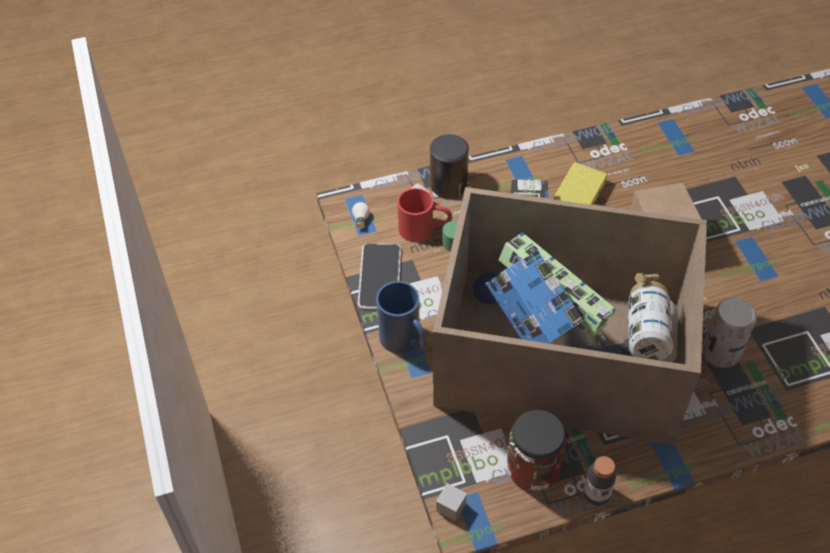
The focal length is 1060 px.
**distance from camera to the jar @ (536, 449)?
[1] 0.6 feet
[2] 1.3 feet
[3] 2.6 feet
[4] 5.2 feet**
4

**distance from camera to the can @ (449, 166)?
[1] 50.5 feet
[2] 6.5 feet
[3] 12.9 feet
[4] 25.5 feet**
2

**distance from camera to the block @ (450, 502)?
[1] 5.4 feet
[2] 3.1 feet**
1

